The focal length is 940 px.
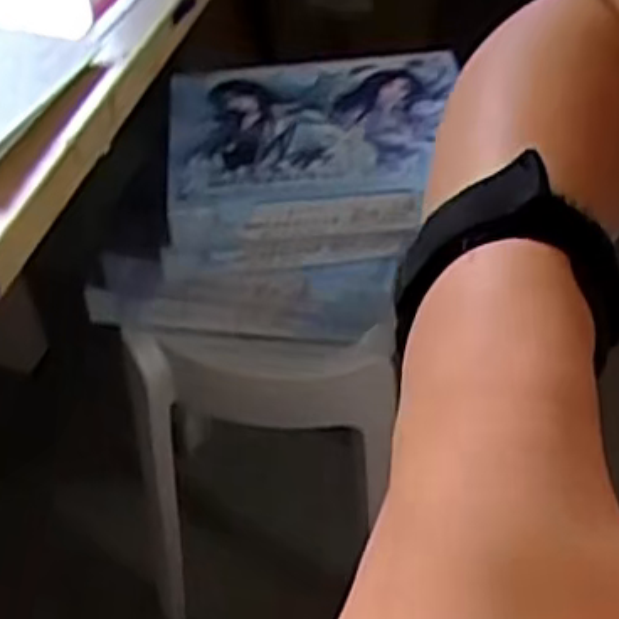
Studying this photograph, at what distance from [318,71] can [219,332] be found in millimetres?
237

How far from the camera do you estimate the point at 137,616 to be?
1074 mm

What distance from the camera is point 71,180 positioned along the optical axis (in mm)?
509

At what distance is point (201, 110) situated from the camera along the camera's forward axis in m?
0.78

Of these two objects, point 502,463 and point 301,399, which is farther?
point 301,399

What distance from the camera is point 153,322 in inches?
31.90

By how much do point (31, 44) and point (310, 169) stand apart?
0.23 metres

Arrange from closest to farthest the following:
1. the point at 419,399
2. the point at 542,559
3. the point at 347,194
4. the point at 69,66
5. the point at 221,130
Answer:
the point at 542,559, the point at 419,399, the point at 69,66, the point at 347,194, the point at 221,130

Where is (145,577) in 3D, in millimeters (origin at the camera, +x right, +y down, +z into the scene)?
(-193, 316, 1076)

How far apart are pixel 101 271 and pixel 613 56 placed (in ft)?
1.79

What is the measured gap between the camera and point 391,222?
0.71 m

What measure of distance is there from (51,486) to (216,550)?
225mm

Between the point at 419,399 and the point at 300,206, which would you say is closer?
the point at 419,399

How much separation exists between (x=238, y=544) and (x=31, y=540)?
25.0cm

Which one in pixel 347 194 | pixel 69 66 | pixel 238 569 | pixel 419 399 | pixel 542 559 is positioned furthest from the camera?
pixel 238 569

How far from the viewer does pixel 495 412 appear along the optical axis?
0.650 feet

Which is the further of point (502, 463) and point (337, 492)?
point (337, 492)

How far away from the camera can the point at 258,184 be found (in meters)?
0.70

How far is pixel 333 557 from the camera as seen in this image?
1151 millimetres

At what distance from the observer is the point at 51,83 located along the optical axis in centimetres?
54.4

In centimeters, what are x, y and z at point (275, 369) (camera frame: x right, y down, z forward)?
(-2.9, 5.0, 78.9)

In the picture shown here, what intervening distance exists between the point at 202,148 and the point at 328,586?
624 mm

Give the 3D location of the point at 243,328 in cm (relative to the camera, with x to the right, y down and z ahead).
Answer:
(-5.7, 1.7, 80.4)
